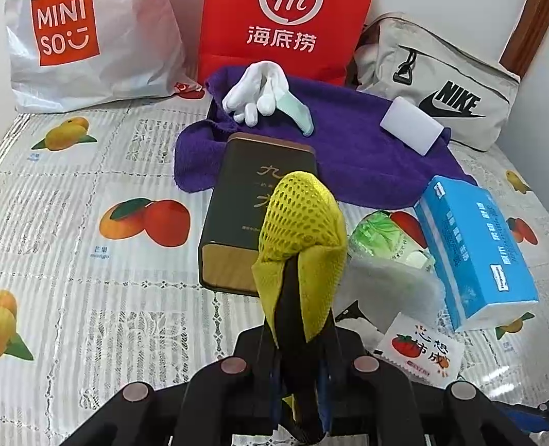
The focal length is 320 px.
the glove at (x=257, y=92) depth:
14 inches
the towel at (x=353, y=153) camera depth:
15 inches
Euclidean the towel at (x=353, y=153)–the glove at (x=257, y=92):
5 inches
